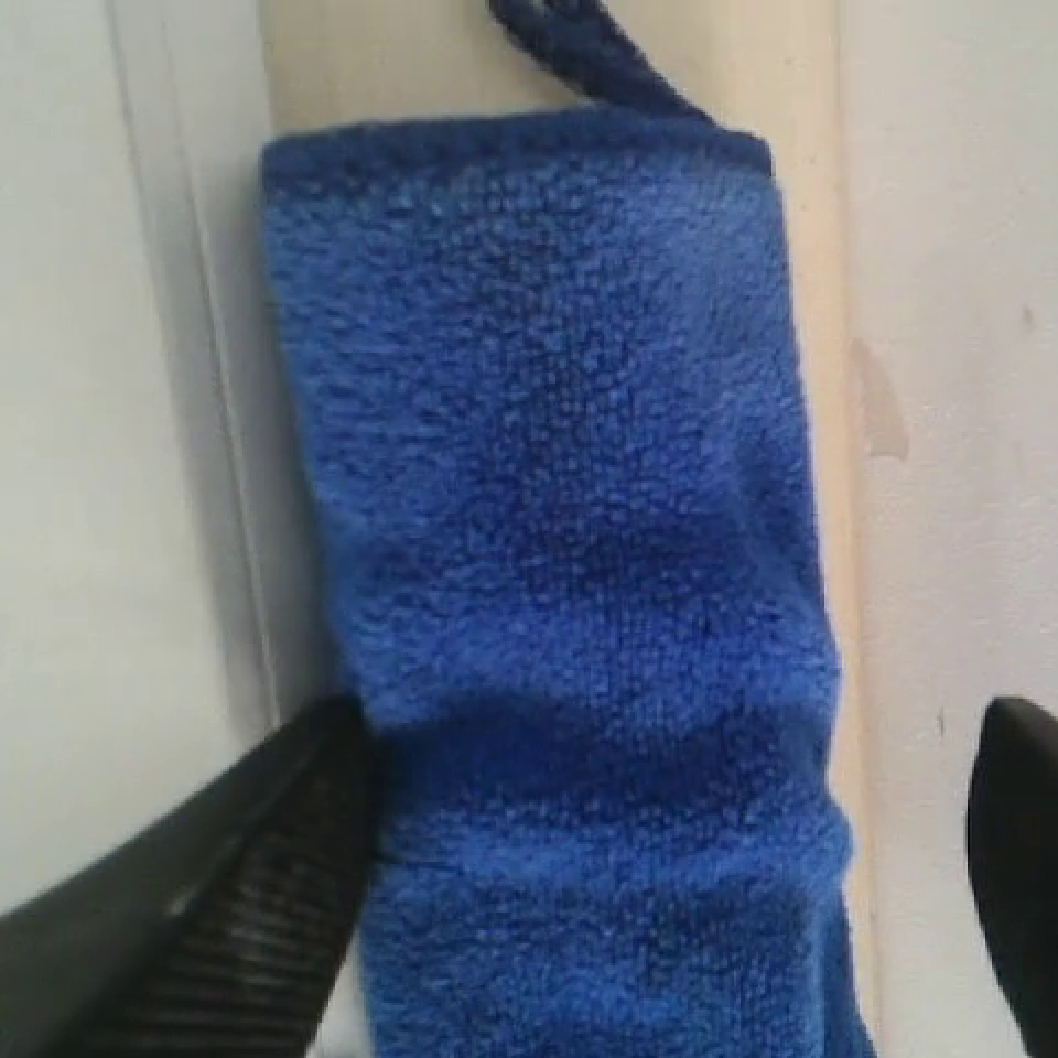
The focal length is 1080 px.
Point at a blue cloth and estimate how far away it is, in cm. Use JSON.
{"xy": [558, 486], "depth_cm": 10.8}
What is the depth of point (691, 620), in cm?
11.5
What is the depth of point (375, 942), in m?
0.119
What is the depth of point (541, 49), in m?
0.141
